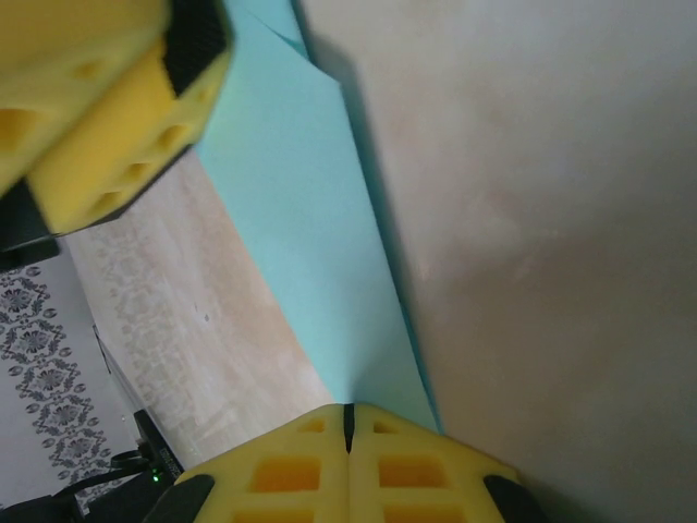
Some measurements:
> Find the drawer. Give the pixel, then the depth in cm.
Not found.
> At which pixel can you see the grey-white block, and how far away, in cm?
Not in this picture.
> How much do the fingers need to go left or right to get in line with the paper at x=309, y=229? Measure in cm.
left by 0.8
